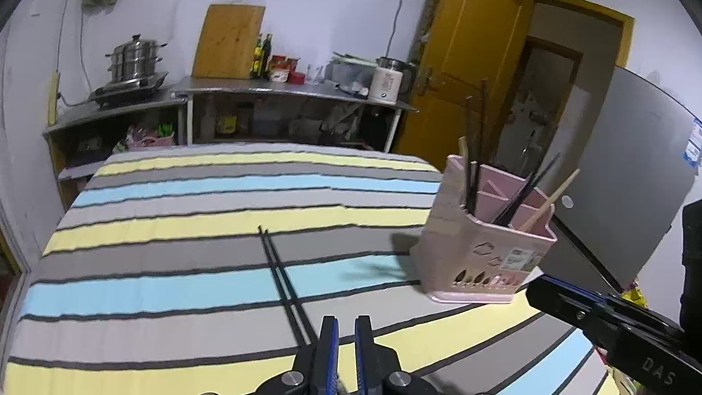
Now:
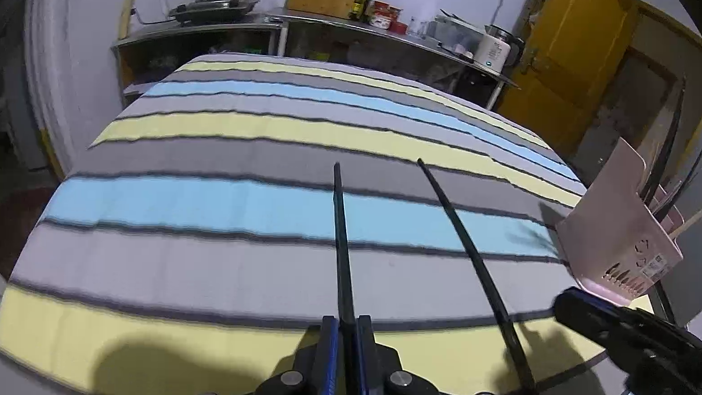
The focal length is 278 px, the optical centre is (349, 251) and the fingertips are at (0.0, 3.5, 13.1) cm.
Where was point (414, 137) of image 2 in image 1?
[269, 209]
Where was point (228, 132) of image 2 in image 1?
[131, 238]
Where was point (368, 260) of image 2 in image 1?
[218, 319]
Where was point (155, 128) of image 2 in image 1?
[84, 239]
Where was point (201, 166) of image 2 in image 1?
[115, 269]
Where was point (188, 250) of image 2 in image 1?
[115, 329]
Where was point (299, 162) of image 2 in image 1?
[176, 255]
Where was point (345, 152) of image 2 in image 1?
[210, 239]
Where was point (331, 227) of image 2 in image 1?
[197, 300]
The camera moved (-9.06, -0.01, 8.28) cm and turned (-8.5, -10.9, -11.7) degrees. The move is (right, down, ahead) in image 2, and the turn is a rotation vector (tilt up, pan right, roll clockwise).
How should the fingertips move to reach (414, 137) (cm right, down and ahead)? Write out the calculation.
Same point in image 1: (269, 209)
Lens distortion: too large to triangulate
Depth ≈ 27.6 cm
Right of the camera ≈ 7.0 cm
Down from the camera ≈ -12.4 cm
Offset = (right, down, depth) - fingertips = (7.0, -12.4, 27.6) - (0.0, 3.5, 13.1) = (7.0, -15.9, 14.5) cm
Between the fingers? no
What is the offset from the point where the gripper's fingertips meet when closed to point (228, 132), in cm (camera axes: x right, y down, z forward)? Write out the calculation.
Same point in image 1: (131, 238)
Lens distortion: noticeable, but triangulation still works here
Without the rotation = (131, 238) rotated by (8.5, 10.9, 11.7) degrees = (212, 165)
Parallax in y = 165 - 132 = 33 px
Pixels from centre = 165 - 251 = -86 px
Depth = (focal length * move down - pixels from centre * move ahead) / parallax = (278 * (-0.01) - (-86) * 8.28) / 33 = (-2.78 - (-712.08)) / 33 = 709.3 / 33 = 21.5 cm
Right of the camera ≈ -10.8 cm
Down from the camera ≈ -10.7 cm
Offset = (right, down, depth) - fingertips = (-10.8, -10.7, 21.5) - (0.0, 3.5, 13.1) = (-10.8, -14.2, 8.4) cm
Between the fingers? no
